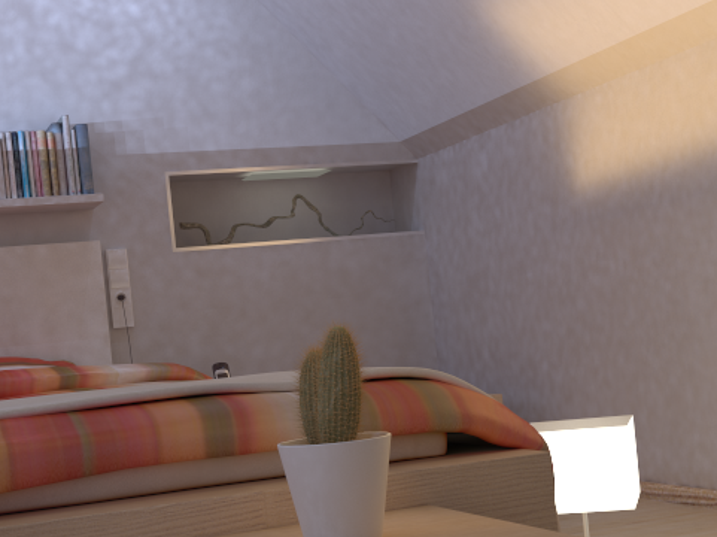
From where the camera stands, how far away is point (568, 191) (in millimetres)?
4226

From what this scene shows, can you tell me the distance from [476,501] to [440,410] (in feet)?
0.54

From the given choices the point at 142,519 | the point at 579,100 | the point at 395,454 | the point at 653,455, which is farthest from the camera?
the point at 579,100

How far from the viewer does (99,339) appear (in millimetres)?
4684

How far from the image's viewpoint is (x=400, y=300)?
5.22m

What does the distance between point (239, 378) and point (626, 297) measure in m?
1.84

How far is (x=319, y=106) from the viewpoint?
203 inches

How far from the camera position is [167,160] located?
494 cm

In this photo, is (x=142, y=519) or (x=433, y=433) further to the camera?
(x=433, y=433)

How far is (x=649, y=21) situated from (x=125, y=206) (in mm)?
2102

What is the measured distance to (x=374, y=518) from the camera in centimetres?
161

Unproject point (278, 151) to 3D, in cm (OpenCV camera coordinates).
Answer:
(-31, -45, 509)

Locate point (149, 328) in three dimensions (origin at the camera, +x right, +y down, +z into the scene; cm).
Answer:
(-77, 22, 486)

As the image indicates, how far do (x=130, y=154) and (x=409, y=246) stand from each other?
1152 mm

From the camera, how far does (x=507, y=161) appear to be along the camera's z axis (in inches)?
181

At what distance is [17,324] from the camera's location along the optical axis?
459 centimetres

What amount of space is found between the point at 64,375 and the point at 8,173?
1.15 metres

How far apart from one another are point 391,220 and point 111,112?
1.30 meters

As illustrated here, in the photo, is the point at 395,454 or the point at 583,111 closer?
the point at 395,454

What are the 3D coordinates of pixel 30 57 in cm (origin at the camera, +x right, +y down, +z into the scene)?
(-118, -76, 479)

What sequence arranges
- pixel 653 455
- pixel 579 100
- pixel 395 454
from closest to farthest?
1. pixel 395 454
2. pixel 653 455
3. pixel 579 100

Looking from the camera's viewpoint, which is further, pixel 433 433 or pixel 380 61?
pixel 380 61

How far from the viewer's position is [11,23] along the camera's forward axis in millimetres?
4776
